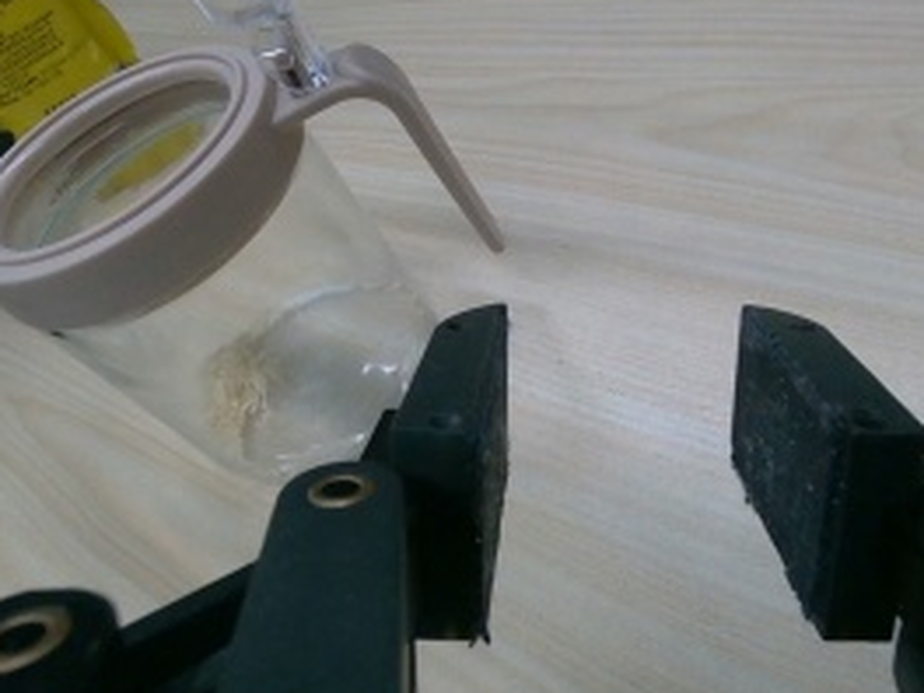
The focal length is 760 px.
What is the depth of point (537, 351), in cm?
21.9
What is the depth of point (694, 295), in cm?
21.3
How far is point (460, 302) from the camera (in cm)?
24.0
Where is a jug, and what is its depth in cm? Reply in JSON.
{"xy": [166, 236], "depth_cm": 14.9}
